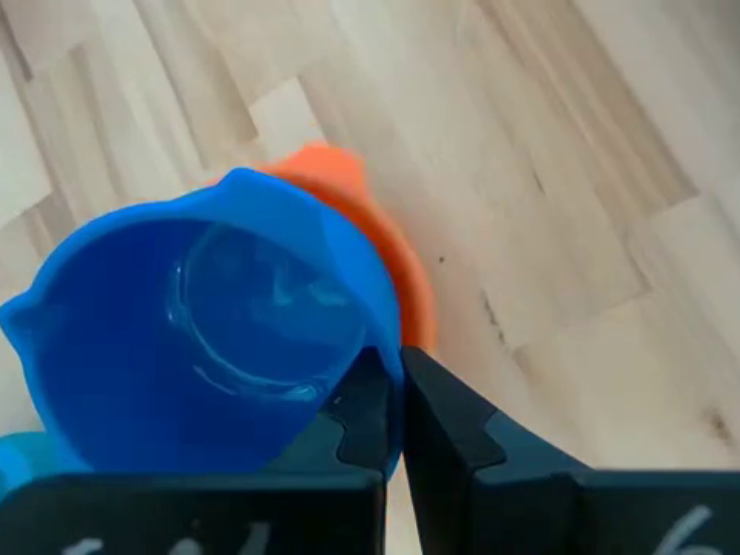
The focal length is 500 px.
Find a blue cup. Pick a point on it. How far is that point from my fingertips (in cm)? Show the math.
Where the fingertips would meet: at (394, 363), depth ≈ 10.9 cm
Blue cup: at (196, 316), depth ≈ 13.6 cm
Ahead = object depth - fingertip depth = 13.6 - 10.9 = 2.7 cm
Right of the fingertips ≈ -5.2 cm
Down from the fingertips ≈ -0.8 cm
Distance = √(ahead² + right² + down²) = √(2.7² + (-5.2)² + (-0.8)²) = 5.9 cm
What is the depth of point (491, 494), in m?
0.053
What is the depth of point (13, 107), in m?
0.226
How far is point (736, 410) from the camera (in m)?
0.145
